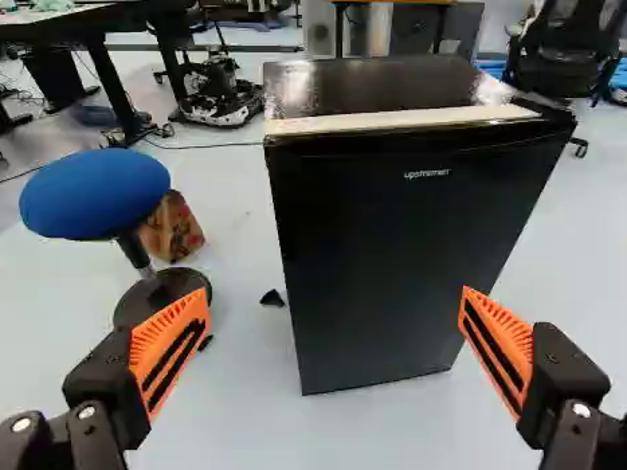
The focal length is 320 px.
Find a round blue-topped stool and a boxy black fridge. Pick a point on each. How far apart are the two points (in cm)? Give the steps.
Round blue-topped stool: at (97, 194), depth ≈ 67.9 cm
Boxy black fridge: at (392, 241), depth ≈ 56.2 cm
Offset across the image ≈ 61.3 cm
Depth offset = 67.9 - 56.2 = 11.7 cm
Distance = √(offset across the image² + depth offset²) = √(61.3² + 11.7²) = 62.4 cm
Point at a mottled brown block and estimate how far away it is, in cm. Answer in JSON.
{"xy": [171, 227], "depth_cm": 122.8}
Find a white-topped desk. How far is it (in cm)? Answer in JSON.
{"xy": [50, 19], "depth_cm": 124.3}
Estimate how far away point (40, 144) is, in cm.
222.3
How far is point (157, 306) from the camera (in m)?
1.065
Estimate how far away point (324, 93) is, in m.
0.561
